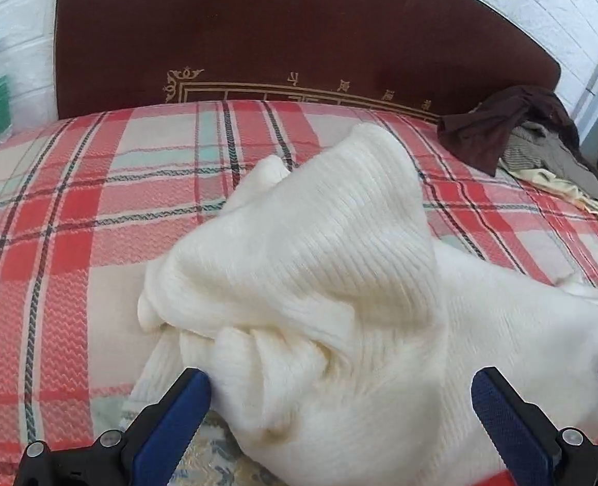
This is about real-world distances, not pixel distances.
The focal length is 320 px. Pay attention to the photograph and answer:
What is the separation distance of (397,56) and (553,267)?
1.207 feet

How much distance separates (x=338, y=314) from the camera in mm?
127

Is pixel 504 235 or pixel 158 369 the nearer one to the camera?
pixel 158 369

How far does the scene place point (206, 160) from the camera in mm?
274

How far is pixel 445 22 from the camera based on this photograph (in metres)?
0.37

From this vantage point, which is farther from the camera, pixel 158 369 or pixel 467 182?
pixel 467 182

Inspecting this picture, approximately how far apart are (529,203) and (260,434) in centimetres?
45.9

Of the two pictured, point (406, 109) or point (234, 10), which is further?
point (406, 109)

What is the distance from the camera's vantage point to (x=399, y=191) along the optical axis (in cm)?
12.6

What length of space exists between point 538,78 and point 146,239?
2.373ft

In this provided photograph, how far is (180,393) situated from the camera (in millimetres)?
90

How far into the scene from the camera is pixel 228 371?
0.12 meters

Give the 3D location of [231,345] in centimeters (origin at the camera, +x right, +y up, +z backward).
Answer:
(-2.8, -4.1, -12.3)

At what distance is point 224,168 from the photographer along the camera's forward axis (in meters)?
0.27

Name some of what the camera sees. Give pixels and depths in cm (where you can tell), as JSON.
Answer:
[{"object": "cream sweater", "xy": [341, 288], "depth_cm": 12.5}, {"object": "red plaid bedspread", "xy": [31, 247]}, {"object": "dark headboard", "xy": [289, 30], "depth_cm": 35.6}]

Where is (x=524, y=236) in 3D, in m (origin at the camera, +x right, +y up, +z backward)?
(0.258, 0.013, -0.300)

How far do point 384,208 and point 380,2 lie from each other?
395 millimetres

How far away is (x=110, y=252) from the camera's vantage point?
188 millimetres
